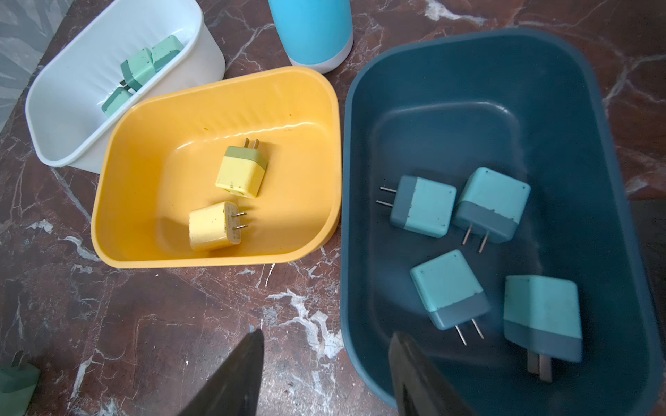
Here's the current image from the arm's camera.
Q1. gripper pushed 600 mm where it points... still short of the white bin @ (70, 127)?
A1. No.

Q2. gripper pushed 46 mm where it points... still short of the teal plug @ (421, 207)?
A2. Yes.

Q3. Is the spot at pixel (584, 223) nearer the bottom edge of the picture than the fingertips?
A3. No.

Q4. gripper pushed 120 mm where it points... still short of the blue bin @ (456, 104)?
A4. Yes.

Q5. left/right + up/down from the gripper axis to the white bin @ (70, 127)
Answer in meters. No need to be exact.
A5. 0.36 left and 0.04 up

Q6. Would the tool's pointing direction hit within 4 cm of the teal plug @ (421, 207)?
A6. No.

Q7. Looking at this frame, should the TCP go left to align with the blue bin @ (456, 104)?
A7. No.

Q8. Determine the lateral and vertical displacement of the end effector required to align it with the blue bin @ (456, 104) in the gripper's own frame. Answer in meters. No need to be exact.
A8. 0.13 right and 0.07 up

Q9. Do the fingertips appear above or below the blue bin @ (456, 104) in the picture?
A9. Below.

